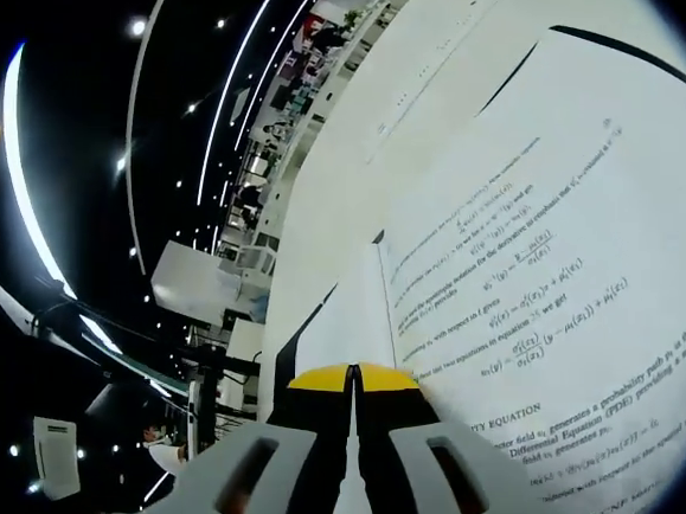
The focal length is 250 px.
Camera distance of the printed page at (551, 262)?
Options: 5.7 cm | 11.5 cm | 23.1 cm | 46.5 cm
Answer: 5.7 cm
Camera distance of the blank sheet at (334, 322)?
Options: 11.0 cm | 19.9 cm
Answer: 19.9 cm
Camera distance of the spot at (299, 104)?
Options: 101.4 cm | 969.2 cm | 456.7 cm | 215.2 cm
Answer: 456.7 cm
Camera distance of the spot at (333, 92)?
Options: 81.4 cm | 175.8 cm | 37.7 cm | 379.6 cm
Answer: 175.8 cm
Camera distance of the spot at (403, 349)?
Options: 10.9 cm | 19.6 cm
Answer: 10.9 cm
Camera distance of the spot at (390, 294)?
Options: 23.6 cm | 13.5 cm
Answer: 13.5 cm
